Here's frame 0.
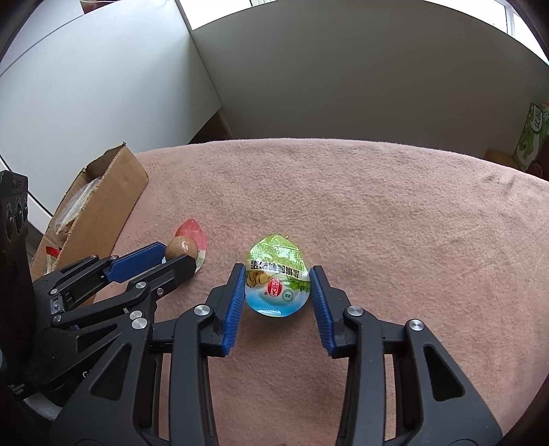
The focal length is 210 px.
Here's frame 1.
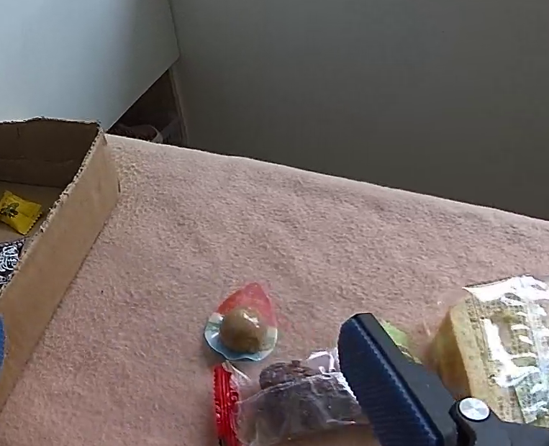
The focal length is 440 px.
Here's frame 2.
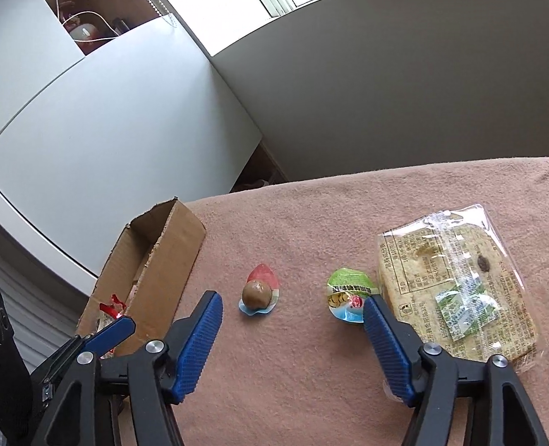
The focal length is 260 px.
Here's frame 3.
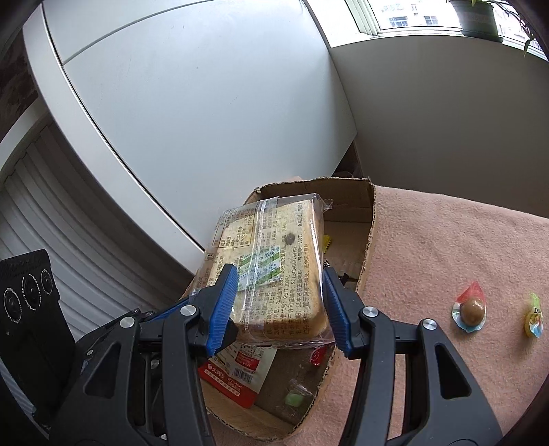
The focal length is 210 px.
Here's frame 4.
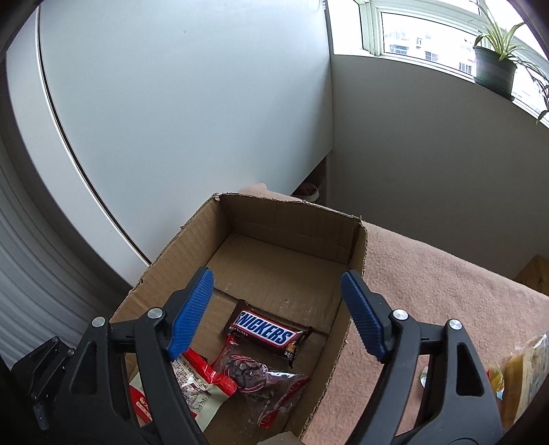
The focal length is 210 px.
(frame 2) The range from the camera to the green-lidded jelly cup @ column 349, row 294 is 160 mm.
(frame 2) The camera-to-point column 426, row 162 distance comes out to 642 mm.
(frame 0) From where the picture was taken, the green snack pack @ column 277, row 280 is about 110 mm away.
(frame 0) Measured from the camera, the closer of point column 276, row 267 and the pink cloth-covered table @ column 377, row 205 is point column 276, row 267.
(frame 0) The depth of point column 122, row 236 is 200 mm.
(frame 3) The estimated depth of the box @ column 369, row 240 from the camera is 159 mm.
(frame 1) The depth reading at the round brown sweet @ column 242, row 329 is 234 mm.
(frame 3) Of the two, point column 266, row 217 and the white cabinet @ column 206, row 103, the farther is the white cabinet @ column 206, row 103.
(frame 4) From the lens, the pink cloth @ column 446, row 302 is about 155 mm away.
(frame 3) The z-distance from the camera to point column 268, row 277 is 116 mm.
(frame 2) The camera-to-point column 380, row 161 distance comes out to 710 mm.
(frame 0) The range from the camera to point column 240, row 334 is 115 mm.
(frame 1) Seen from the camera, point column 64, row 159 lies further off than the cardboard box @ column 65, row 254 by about 66 mm.
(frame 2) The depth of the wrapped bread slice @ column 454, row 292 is 106 mm.
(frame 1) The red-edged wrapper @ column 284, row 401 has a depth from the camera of 196 mm.
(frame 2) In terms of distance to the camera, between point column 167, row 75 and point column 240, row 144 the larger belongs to point column 240, row 144.
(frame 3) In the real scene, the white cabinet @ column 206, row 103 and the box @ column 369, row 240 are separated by 287 mm, point to point.
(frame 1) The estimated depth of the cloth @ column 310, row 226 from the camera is 305 mm.
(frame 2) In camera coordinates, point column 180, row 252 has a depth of 297 mm.
